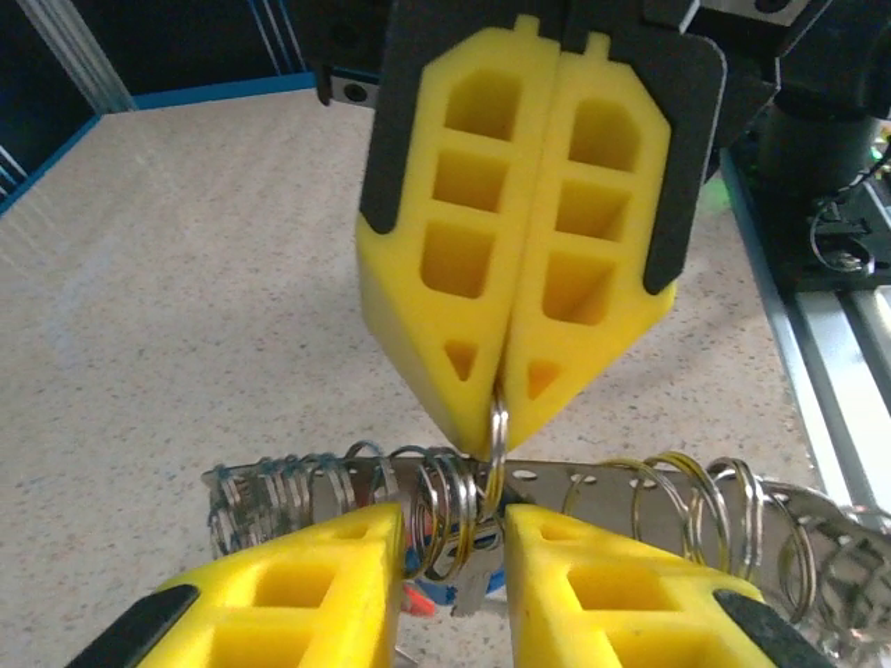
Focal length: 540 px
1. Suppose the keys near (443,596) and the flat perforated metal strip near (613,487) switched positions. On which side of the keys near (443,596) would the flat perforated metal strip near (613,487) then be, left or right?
left
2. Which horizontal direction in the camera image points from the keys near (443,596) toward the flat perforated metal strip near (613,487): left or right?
right
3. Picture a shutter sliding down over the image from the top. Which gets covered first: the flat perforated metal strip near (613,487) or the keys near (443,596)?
the flat perforated metal strip
